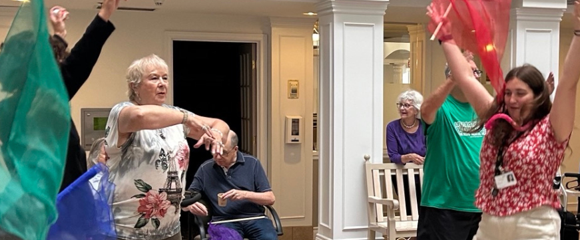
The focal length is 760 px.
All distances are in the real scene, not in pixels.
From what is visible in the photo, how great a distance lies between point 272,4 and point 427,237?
10.2ft

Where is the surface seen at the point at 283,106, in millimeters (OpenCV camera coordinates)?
(-66, -149, 8122)

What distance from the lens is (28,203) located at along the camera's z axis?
170 centimetres

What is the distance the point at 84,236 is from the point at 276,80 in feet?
19.1

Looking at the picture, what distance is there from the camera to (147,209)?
335 cm

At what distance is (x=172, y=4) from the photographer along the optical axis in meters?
7.28

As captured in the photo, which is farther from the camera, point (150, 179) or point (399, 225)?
point (399, 225)

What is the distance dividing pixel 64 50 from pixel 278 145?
5.50 m

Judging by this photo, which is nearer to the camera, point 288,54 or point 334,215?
point 334,215

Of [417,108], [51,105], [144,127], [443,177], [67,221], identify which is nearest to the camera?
[51,105]

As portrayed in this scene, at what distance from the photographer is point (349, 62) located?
6.23 meters

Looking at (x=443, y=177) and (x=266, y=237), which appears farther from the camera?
(x=266, y=237)

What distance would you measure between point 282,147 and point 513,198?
5.22 meters

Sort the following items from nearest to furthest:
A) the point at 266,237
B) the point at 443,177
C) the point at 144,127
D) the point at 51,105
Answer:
1. the point at 51,105
2. the point at 144,127
3. the point at 443,177
4. the point at 266,237

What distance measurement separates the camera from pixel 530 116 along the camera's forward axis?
318 centimetres

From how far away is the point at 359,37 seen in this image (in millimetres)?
6217

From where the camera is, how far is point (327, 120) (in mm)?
6354

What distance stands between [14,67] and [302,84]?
6513 mm

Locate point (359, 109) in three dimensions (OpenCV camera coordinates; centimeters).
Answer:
(58, -9, 628)

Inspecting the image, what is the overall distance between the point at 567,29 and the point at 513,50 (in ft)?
10.6

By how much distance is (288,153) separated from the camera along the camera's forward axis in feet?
27.0

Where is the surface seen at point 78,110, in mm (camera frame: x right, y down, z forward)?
(-2086, -101, 7740)

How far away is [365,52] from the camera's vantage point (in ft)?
20.5
